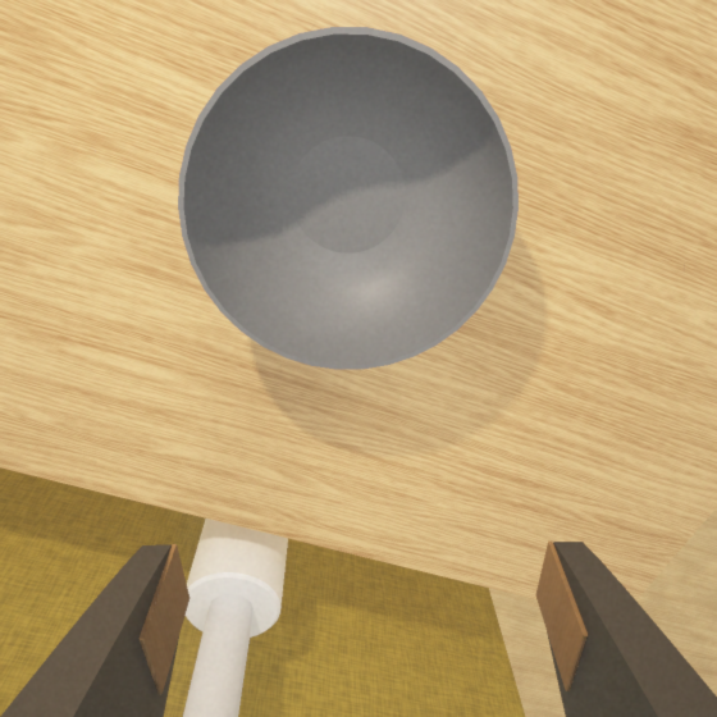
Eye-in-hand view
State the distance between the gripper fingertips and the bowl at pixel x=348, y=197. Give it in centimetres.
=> 28.7cm
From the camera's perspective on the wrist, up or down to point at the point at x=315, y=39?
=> Up
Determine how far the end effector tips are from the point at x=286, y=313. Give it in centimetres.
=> 26.4cm
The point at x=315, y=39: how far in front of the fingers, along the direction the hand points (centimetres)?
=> 23.1cm
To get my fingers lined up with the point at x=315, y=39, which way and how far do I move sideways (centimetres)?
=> Left: 2.1cm
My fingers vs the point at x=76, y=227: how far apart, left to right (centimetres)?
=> Left: 18.5cm
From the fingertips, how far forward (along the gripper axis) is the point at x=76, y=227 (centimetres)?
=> 28.5cm
